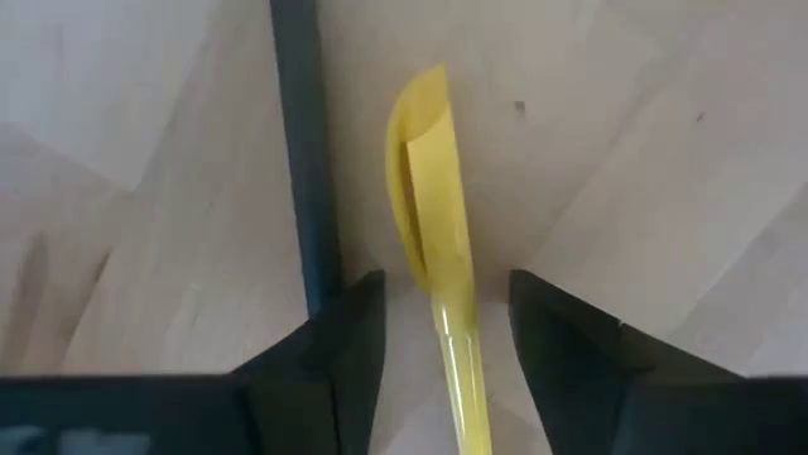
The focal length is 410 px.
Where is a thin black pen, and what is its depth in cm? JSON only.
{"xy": [304, 152], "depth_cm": 9.3}
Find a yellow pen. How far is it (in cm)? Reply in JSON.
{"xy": [436, 228], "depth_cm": 9.4}
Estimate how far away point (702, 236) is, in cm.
9.6
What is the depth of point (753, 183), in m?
0.093
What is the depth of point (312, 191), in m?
0.095
